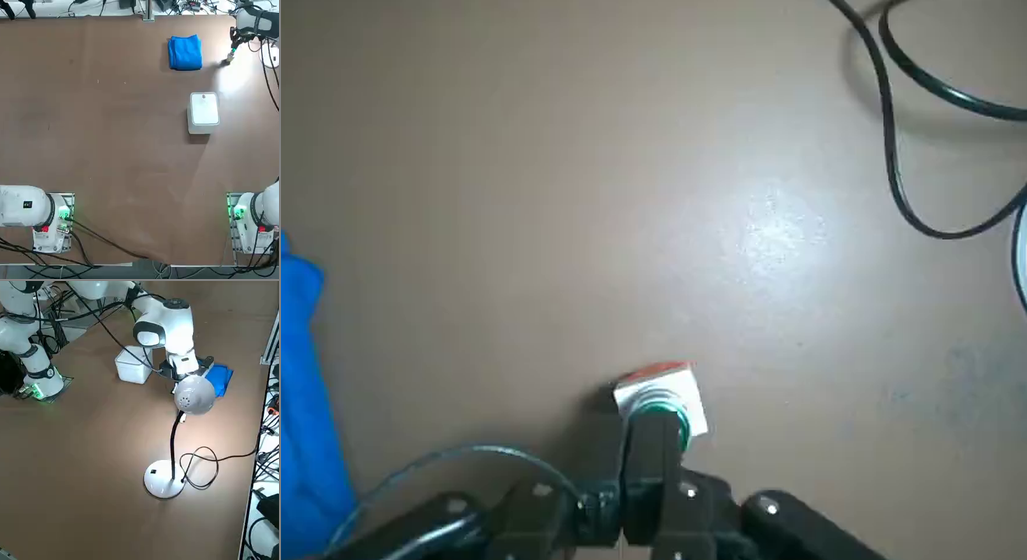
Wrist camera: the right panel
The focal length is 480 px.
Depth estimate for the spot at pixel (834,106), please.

~10.0 inches

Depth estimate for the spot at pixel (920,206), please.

~10.0 inches

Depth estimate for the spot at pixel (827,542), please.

~3.3 inches

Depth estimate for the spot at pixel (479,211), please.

~10.2 inches

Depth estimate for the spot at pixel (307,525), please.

~9.6 inches

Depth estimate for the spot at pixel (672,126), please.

~10.1 inches

